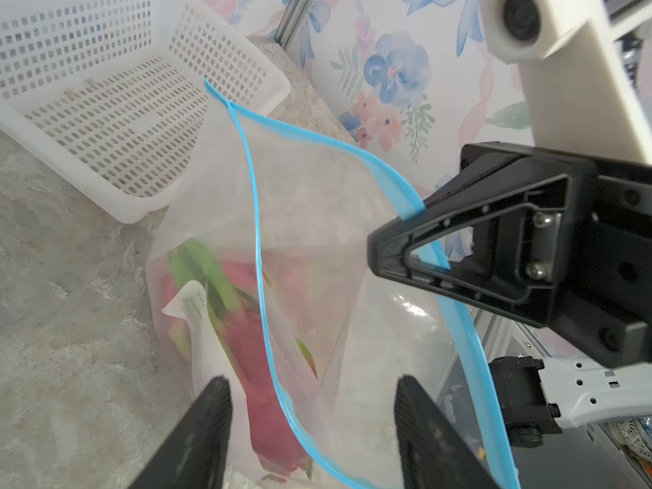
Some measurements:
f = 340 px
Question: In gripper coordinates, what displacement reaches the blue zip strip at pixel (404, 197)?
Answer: 3.8 cm to the right, 2.3 cm up, 6.6 cm forward

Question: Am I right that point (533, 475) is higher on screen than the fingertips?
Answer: no

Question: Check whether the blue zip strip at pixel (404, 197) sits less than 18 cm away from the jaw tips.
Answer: yes

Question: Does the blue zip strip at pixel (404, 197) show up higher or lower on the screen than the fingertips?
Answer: higher

